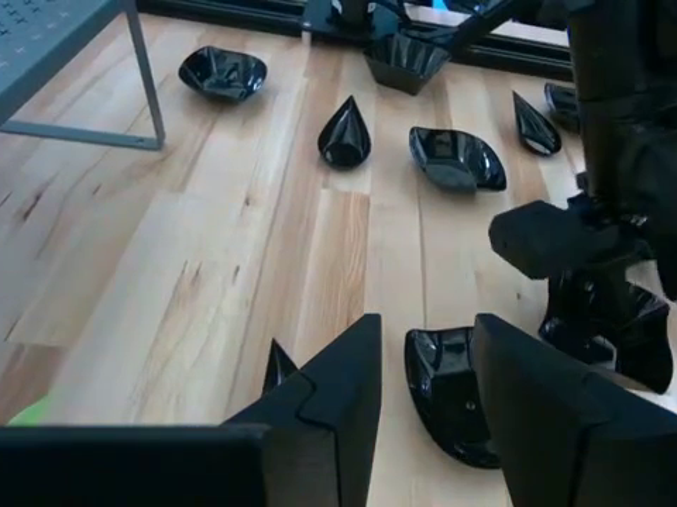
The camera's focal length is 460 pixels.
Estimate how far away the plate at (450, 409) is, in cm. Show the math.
True size ≈ 7.8 cm
Edges: (435, 329), (460, 461)
Size in pixels = √((460 - 435)² + (461 - 329)²) = 134 px
Depth = focal length × true size / size in pixels = 460 × 7.8 / 134 = 26.8 cm
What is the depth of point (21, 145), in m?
0.382
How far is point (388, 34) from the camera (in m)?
0.565
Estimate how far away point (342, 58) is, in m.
0.578
